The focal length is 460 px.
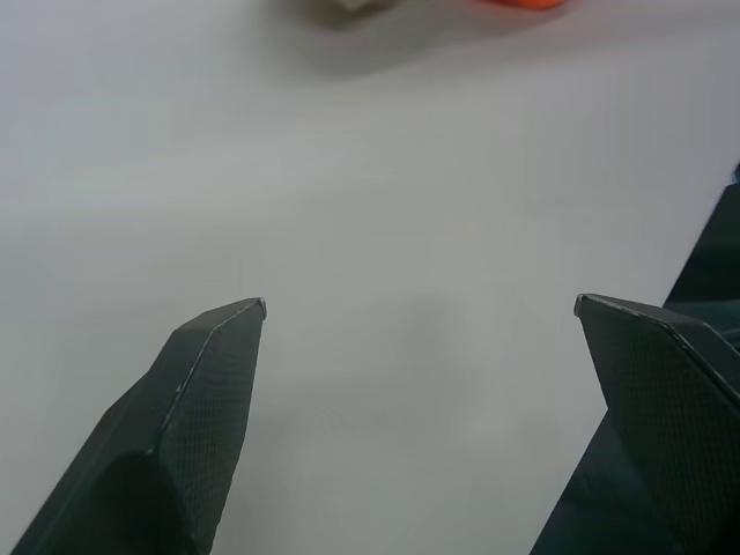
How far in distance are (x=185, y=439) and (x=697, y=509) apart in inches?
2.82

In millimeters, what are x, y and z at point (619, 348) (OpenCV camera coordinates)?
(46, 13, 83)

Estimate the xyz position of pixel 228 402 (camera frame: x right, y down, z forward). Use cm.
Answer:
(-2.4, 2.1, 7.6)

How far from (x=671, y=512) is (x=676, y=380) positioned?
20 millimetres

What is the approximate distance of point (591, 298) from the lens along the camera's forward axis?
0.095m

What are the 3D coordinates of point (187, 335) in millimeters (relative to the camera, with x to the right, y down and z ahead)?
(-29, 9, 72)

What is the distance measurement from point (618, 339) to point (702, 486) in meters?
0.028

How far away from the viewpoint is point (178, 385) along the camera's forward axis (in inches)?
2.43

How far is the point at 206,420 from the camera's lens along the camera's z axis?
0.219 feet

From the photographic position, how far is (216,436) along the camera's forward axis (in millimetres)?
70

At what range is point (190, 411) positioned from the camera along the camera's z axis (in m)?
0.062

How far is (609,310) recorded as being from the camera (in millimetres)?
87

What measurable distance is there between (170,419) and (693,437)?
7.2 cm

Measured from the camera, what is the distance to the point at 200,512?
64 mm

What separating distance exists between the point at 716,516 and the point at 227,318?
78 mm

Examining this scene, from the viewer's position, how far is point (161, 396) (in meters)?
0.060

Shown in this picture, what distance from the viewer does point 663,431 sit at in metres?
0.070
